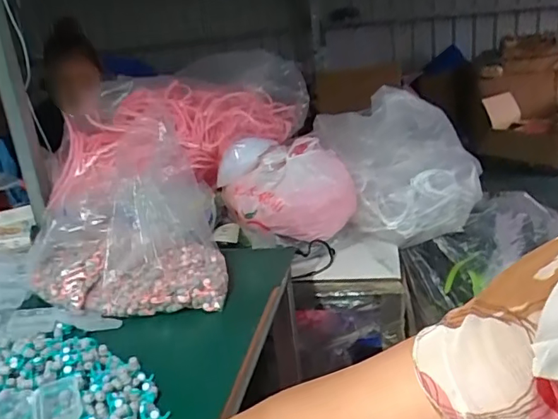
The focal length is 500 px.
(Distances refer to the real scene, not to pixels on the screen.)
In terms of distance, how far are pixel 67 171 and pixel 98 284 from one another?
1.059 ft

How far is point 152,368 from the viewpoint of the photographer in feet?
2.208

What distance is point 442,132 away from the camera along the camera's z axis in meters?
1.094

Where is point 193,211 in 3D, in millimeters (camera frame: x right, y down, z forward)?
(-146, 3, 859)

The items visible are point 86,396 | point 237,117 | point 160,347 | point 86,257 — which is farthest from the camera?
point 237,117

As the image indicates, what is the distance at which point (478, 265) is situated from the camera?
0.926 m

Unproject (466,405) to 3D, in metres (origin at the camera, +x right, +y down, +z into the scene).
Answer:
(0.092, 0.096, 0.247)

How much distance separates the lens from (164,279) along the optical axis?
2.325ft

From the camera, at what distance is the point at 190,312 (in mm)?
691

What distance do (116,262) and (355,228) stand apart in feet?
1.596

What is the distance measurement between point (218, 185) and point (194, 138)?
0.342ft

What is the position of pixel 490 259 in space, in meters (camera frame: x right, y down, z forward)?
(0.389, 0.091, 0.924)

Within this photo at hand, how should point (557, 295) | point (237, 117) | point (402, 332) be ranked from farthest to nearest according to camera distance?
point (237, 117) → point (402, 332) → point (557, 295)

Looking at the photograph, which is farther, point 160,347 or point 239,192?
point 239,192

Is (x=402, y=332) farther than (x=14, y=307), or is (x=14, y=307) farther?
(x=402, y=332)

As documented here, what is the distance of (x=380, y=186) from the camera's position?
1051 millimetres

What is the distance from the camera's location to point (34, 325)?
0.661m

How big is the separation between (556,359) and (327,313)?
712 mm

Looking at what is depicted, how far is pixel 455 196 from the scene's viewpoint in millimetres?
990

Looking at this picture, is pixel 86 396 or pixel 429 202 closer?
pixel 86 396

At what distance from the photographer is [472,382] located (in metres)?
0.251

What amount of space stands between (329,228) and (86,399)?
0.581 m

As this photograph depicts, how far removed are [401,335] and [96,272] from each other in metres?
0.535
